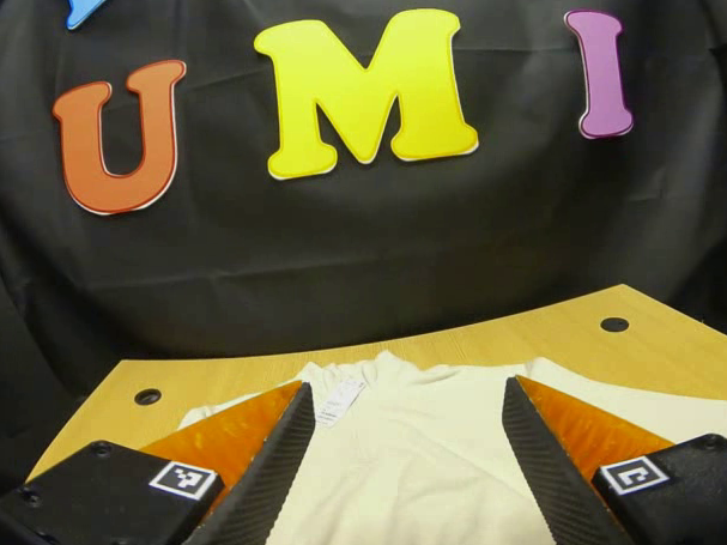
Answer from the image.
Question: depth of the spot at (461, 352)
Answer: Approx. 58.0 centimetres.

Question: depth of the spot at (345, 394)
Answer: Approx. 50.4 centimetres.

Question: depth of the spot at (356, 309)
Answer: Approx. 65.0 centimetres.

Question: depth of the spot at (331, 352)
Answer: Approx. 65.2 centimetres.

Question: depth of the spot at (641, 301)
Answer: Approx. 58.8 centimetres.

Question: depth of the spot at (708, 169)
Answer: Approx. 52.6 centimetres.

